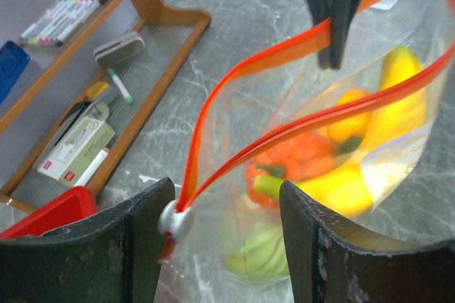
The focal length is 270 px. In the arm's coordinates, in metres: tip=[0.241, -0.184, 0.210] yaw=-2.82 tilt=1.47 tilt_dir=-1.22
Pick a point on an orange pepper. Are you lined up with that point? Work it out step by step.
Orange pepper: at (290, 159)
Going straight down, the gripper lands at: (279, 261)
Gap right in the image ≈ 0.034 m
Gap up in the image ≈ 0.040 m
Image right, in the arm's axes = (cos(yaw), sin(yaw)) = (cos(-2.82), sin(-2.82)) = (-0.949, -0.316)
Image up, in the arm's axes = (-sin(yaw), cos(yaw)) = (0.316, -0.949)
Move = gap right × image right + gap up × image up = 0.034 × (-0.949, -0.316) + 0.040 × (0.316, -0.949) = (-0.020, -0.049) m
New position = tip + move = (0.241, -0.184) + (-0.020, -0.049) = (0.221, -0.233) m
Distance to move = √((-0.020)² + (-0.049)²) = 0.053 m
Lined up (within 0.02 m)? 0.053 ≥ 0.02, so no
